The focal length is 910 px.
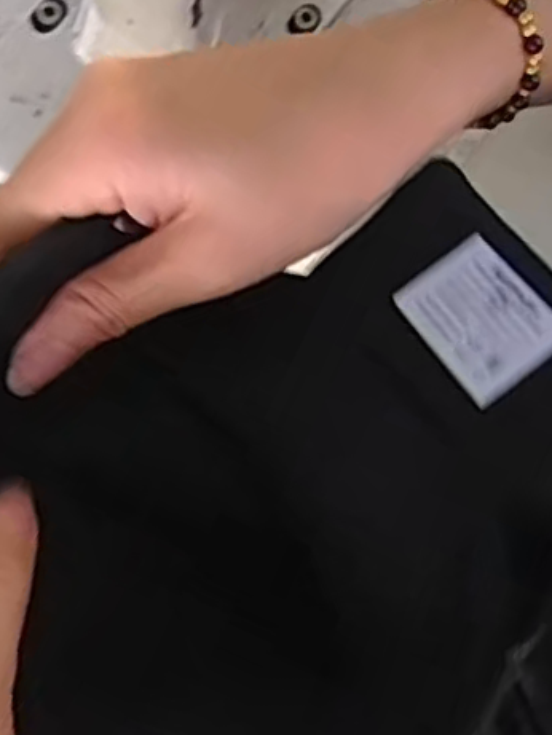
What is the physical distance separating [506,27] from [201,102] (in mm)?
88

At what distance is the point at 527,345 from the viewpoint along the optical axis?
22.2 cm

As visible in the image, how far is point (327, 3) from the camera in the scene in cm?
38.9

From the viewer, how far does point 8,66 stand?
36.9 centimetres

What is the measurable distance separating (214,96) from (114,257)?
0.047 meters

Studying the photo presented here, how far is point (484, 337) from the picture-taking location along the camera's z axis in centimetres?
22.6

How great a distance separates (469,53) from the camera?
23.1 cm

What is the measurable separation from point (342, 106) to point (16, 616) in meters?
0.138

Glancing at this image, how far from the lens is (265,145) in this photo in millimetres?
210

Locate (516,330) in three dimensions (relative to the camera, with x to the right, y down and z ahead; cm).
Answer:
(6.0, -1.0, 22.4)

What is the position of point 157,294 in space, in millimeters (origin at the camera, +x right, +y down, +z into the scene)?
(-29, -18, 222)

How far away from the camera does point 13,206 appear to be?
215 mm

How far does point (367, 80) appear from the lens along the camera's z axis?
0.219 m

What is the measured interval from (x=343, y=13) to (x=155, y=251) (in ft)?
0.737

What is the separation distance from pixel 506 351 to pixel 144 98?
0.106 metres

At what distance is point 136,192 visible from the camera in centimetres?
20.8

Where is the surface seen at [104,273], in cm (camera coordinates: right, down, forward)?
(-4.2, -2.4, 22.3)
